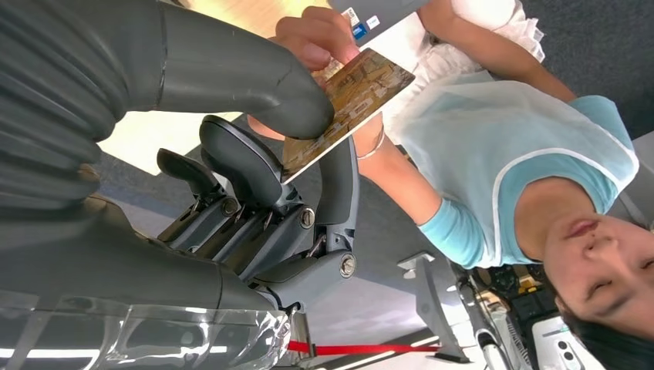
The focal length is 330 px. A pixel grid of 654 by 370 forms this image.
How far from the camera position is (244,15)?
416 mm

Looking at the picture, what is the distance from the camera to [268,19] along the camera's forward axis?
1.399 feet
